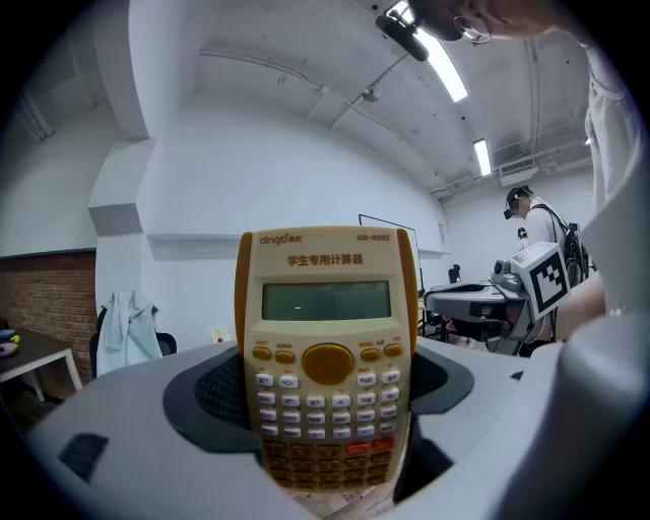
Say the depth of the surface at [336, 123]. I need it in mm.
About 1581 millimetres
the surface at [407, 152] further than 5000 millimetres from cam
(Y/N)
N
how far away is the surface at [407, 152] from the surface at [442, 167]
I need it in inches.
About 45.4 inches
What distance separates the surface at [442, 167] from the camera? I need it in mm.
About 2534 millimetres
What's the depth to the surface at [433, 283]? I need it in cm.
About 271.9 centimetres
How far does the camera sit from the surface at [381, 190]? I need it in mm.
About 2032 millimetres
